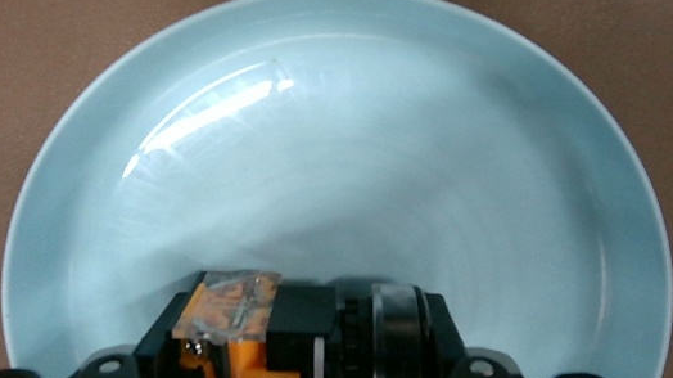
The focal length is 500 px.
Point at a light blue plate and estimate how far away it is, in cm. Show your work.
Pixel: (330, 131)
Endpoints: (28, 177), (657, 204)
Span in the image = √((657 - 28)² + (204 - 177)²) = 630 px
Real span ≈ 16.6 cm
Distance from the camera = focal length × real span / span in the image = 500 × 16.6 / 630 = 13.2 cm
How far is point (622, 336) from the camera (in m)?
0.143
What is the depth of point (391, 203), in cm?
14.1
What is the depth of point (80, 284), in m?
0.142
